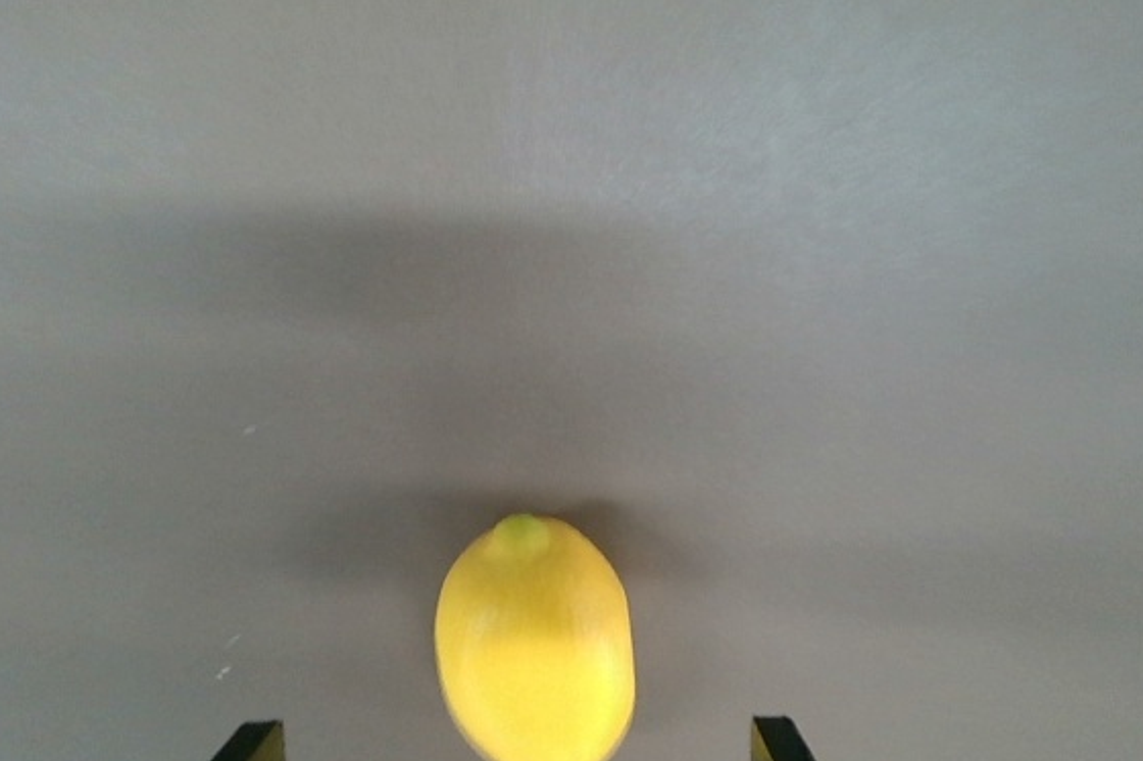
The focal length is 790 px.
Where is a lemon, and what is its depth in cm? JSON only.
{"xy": [533, 651], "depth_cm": 23.3}
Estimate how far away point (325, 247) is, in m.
0.254
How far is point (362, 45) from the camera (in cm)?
23.6
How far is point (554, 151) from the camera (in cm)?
24.1
